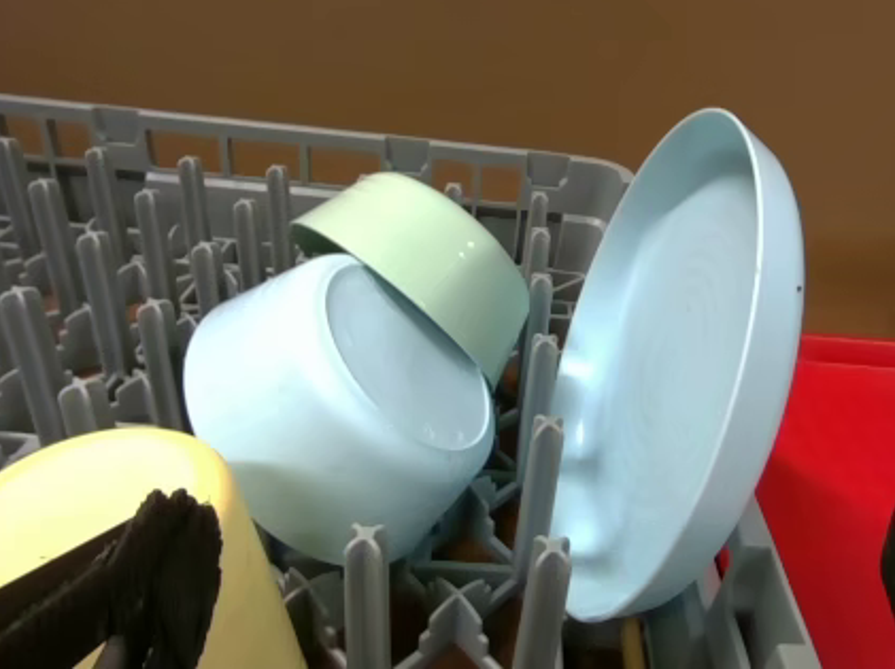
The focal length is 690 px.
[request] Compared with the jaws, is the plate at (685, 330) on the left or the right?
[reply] right
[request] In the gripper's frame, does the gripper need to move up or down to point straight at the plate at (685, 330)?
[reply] down
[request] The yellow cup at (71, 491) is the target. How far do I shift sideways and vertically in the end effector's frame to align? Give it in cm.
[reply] 10.3 left; 3.2 down
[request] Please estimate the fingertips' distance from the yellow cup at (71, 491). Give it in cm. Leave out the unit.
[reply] 11.6
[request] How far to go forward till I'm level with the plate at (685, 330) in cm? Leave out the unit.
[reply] 17.3
